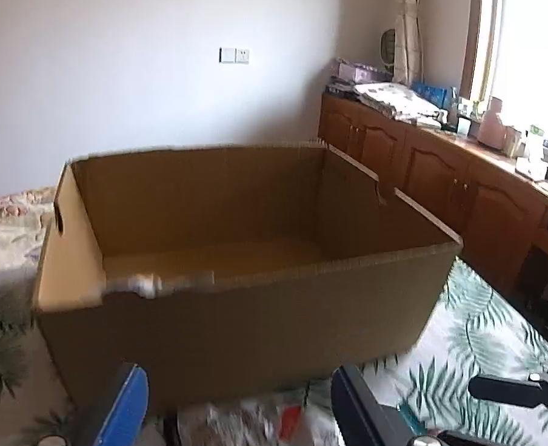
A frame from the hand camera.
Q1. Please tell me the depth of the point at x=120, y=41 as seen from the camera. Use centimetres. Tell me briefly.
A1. 162.3 cm.

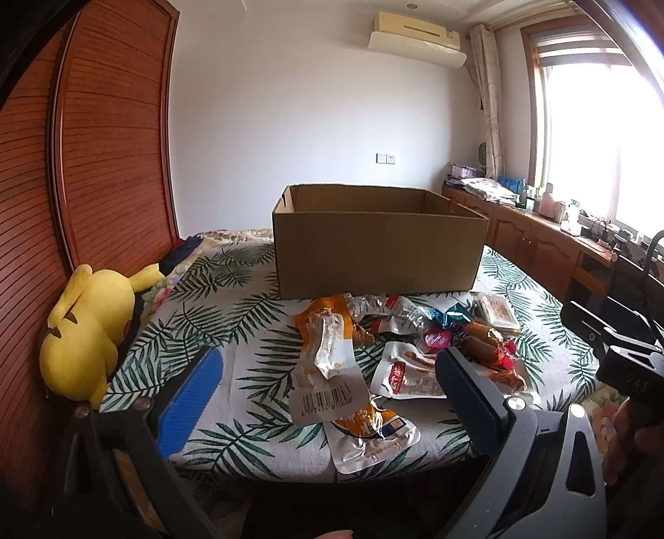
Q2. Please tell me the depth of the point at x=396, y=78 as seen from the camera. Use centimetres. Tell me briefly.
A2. 164.1 cm.

